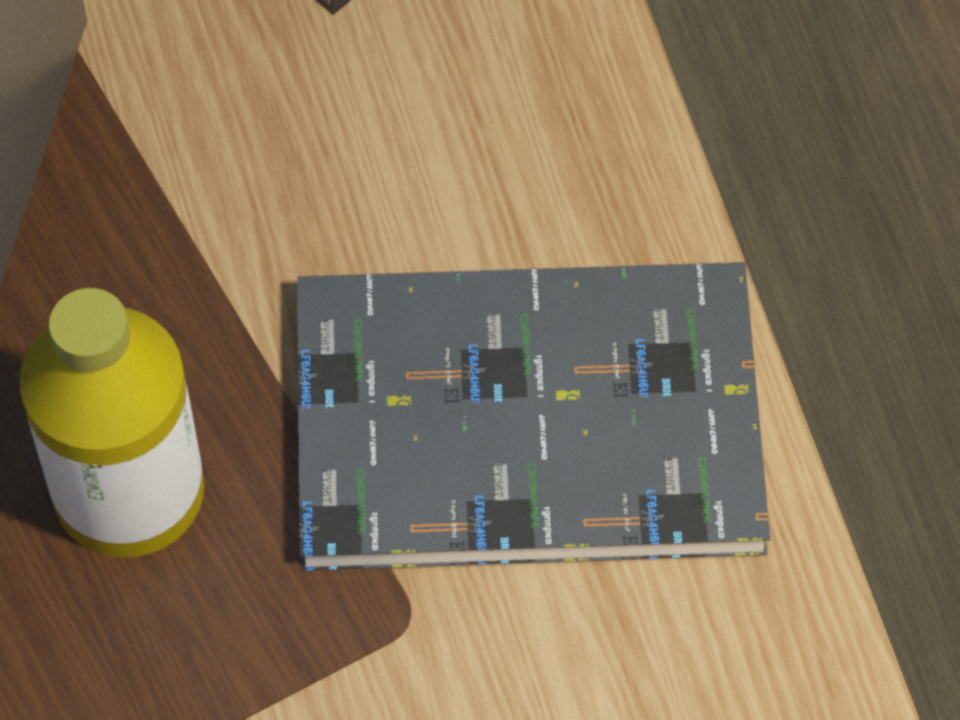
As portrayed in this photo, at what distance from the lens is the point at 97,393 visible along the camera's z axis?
1168 mm

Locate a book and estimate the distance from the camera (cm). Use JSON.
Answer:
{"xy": [528, 417], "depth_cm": 128.6}

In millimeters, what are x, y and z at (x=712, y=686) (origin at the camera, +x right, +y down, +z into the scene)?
(98, 137, 1247)

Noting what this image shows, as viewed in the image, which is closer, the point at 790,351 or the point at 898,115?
the point at 898,115

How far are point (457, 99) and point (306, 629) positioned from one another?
10.83 inches

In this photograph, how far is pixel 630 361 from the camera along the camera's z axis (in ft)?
4.262

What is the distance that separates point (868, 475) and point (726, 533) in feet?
1.469

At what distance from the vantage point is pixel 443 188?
136.1 cm

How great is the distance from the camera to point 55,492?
1242mm

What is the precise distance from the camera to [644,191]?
1.361 metres

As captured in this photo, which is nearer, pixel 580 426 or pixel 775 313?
pixel 580 426

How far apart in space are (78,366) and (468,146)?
28.2 cm

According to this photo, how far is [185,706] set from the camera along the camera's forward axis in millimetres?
1240

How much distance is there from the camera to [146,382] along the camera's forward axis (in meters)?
1.177

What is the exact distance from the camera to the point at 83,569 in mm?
1270

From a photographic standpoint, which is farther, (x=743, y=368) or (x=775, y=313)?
(x=775, y=313)

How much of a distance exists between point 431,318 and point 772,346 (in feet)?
0.501

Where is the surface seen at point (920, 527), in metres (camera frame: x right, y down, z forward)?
(0.239, 0.091, 1.610)
